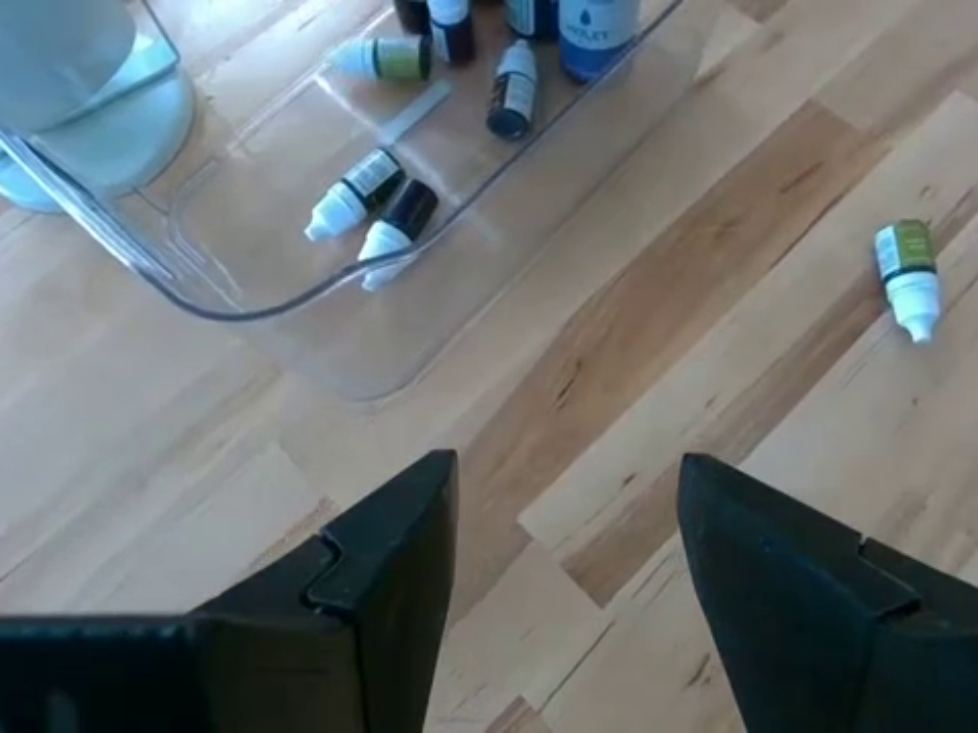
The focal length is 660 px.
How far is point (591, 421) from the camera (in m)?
0.26
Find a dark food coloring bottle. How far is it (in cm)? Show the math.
Position in the image: (517, 70)
Edge pixels: (506, 137), (524, 41)
Apparent span = sqrt((524 - 506)^2 + (137 - 41)^2) = 98 px
Physical span ≈ 4.7 cm
Depth = focal length * physical span / apparent span = 660 * 4.7 / 98 = 31.7 cm
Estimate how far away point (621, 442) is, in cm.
25.8
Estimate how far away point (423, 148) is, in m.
0.31
